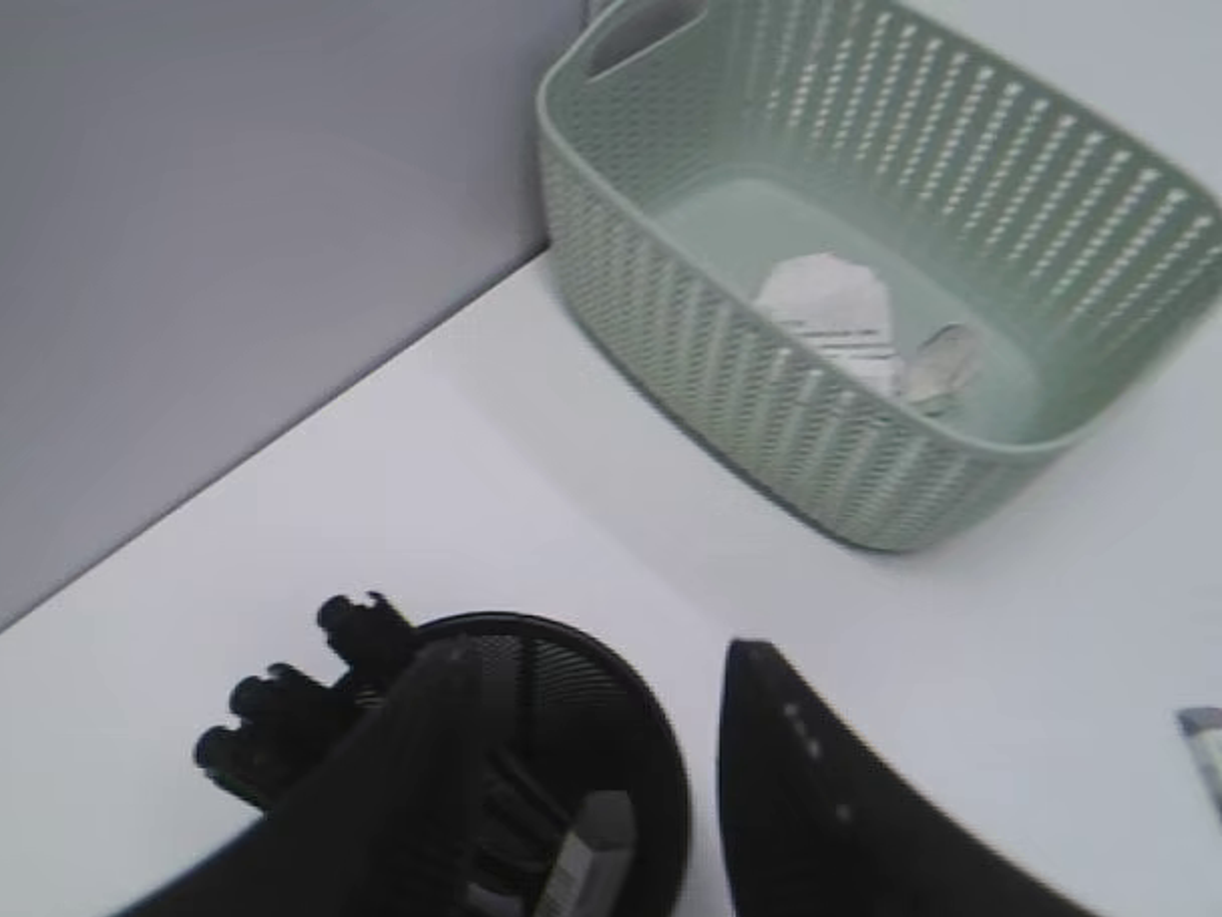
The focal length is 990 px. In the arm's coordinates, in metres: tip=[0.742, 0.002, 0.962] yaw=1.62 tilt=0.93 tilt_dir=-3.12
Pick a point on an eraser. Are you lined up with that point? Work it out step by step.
Eraser: pixel (579, 885)
Going straight down, the gripper lands at: (576, 866)
Offset right in the image ≈ 0.001 m
Offset up in the image ≈ -0.003 m
Image right, in the arm's axes = (cos(yaw), sin(yaw)) = (cos(1.62), sin(1.62)) = (-0.049, 0.999)
Image up, in the arm's axes = (-sin(yaw), cos(yaw)) = (-0.999, -0.049)
Move = offset right * image right + offset up * image up = 0.001 * (-0.049, 0.999) + (-0.003) * (-0.999, -0.049) = (0.003, 0.001) m
Target = tip + move = (0.742, 0.002) + (0.003, 0.001) = (0.745, 0.003) m
Length of the move = sqrt(0.003^2 + 0.001^2) = 0.003 m
Lined up (within 0.02 m)? 0.003 < 0.02, so yes
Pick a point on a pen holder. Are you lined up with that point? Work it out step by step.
Pen holder: pixel (630, 704)
Going straight down, the gripper lands at: (576, 866)
Offset right in the image ≈ 0.011 m
Offset up in the image ≈ 0.032 m
Image right, in the arm's axes = (cos(yaw), sin(yaw)) = (cos(1.62), sin(1.62)) = (-0.049, 0.999)
Image up, in the arm's axes = (-sin(yaw), cos(yaw)) = (-0.999, -0.049)
Move = offset right * image right + offset up * image up = 0.011 * (-0.049, 0.999) + 0.032 * (-0.999, -0.049) = (-0.033, 0.009) m
Target = tip + move = (0.742, 0.002) + (-0.033, 0.009) = (0.709, 0.011) m
Length of the move = sqrt((-0.033)^2 + 0.009^2) = 0.034 m
Lined up (within 0.02 m)? 0.034 >= 0.02, so no
